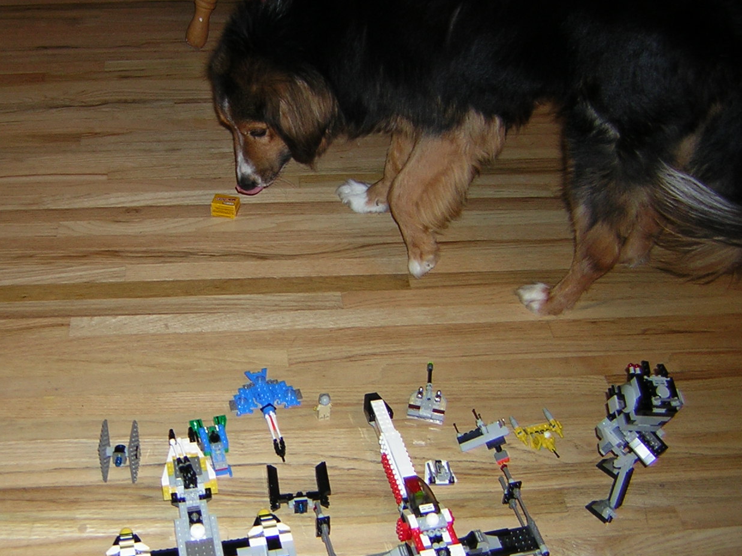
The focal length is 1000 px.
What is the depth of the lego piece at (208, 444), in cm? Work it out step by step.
Edge pixels: (214, 417), (220, 476)
Physical span ≈ 7.5 cm
Span in pixels = sqrt((220 - 214)^2 + (476 - 417)^2) = 59 px
Depth = focal length * physical span / span in pixels = 1000 * 7.5 / 59 = 127.1 cm
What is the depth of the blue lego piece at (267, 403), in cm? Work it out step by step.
Edge pixels: (245, 371), (282, 461)
Physical span ≈ 12.6 cm
Span in pixels = sqrt((282 - 245)^2 + (461 - 371)^2) = 97 px
Depth = focal length * physical span / span in pixels = 1000 * 12.6 / 97 = 129.9 cm
